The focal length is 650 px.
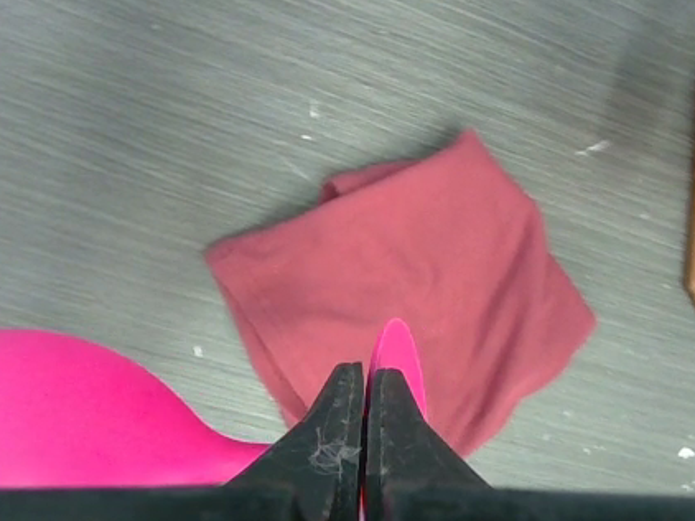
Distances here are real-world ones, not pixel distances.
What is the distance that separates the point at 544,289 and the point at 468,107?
0.124m

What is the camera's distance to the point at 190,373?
16.05 inches

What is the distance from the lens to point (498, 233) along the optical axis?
0.399 m

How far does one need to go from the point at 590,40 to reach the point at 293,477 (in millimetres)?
411

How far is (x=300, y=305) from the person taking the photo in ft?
1.271

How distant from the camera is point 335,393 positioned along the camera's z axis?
12.3cm

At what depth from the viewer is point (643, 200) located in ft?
1.435

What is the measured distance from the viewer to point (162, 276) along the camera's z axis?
399mm

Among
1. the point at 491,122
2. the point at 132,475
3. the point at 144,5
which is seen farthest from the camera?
the point at 491,122

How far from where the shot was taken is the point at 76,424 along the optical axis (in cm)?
16.8

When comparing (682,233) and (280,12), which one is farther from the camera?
(682,233)

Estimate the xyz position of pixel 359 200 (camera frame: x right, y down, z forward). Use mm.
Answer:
(7, -35, 380)

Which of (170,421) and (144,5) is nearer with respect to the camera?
(170,421)

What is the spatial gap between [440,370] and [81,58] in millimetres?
282

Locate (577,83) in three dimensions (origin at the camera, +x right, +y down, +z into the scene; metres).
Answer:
(0.149, -0.115, 0.421)

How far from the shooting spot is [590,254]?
17.17 inches

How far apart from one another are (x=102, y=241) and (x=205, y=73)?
11.7cm

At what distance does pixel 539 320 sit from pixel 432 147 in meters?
0.128

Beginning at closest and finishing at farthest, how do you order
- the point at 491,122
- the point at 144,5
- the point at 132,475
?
the point at 132,475, the point at 144,5, the point at 491,122

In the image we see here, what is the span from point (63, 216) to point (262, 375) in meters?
0.150

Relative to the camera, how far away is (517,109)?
1.371 ft

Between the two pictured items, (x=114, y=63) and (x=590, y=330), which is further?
(x=590, y=330)

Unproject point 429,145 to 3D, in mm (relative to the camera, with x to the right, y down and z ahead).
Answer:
(52, -72, 412)
